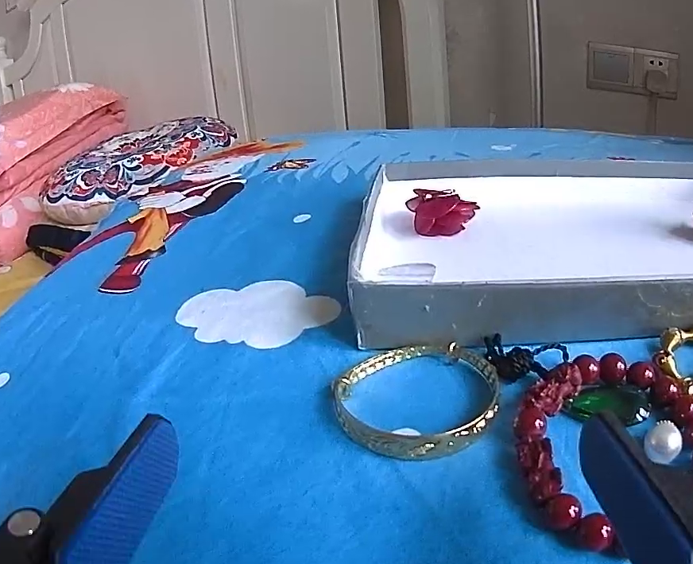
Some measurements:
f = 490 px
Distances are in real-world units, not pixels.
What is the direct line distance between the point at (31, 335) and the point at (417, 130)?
~0.447m

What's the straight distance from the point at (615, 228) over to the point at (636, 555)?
~0.254m

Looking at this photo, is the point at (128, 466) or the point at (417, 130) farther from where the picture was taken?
the point at (417, 130)

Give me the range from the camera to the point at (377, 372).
~0.200m

